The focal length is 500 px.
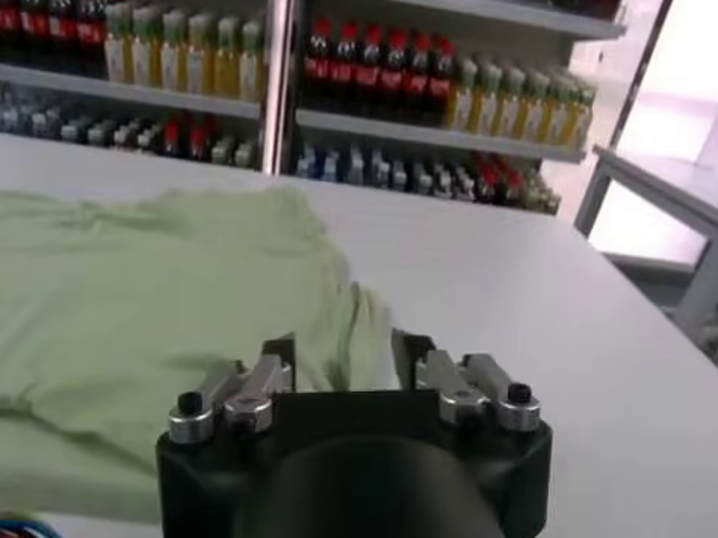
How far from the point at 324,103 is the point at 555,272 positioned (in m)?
1.062

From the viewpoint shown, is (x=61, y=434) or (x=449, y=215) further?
(x=449, y=215)

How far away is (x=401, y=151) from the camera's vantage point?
5.627ft

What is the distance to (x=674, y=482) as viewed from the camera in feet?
1.021

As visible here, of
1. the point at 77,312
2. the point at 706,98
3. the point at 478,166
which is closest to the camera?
the point at 77,312

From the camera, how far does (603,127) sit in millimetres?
1797

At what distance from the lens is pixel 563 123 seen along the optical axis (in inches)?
57.47

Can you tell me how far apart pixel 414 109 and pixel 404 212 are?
36.48 inches

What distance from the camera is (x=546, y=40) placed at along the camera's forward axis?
1.665 m

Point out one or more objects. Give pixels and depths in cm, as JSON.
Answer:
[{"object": "shirt", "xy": [64, 292], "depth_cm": 37.6}]

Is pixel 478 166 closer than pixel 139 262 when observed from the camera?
No

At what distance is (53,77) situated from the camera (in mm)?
1322

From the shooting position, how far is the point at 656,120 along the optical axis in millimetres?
2008

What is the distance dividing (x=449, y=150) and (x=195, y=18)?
2.958 feet

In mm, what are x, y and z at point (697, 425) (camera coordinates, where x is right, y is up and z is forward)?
(249, -115, 363)

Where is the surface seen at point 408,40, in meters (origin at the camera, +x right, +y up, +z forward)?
(0.145, 0.668, 1.438)

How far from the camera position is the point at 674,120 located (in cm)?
201.9

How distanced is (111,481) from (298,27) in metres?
1.277
